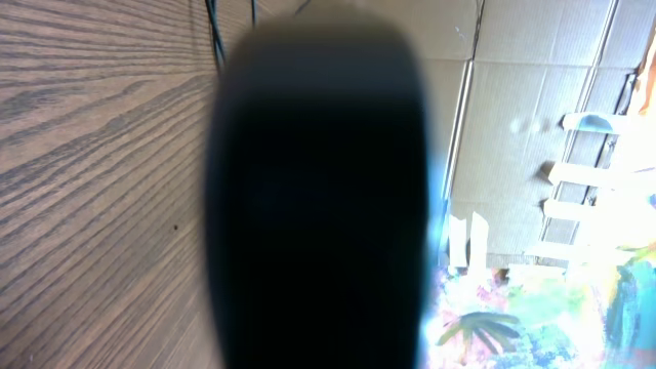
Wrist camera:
Q: How far are the point at [490, 166] and the point at [528, 130] from each other, in millimeters?
A: 133 mm
Q: Please report the distance between the lens and the point at [490, 52]. Report lengths in millimeters.
A: 830 mm
Q: Camera-to-point at [464, 176] range, in millimeters?
A: 953 mm
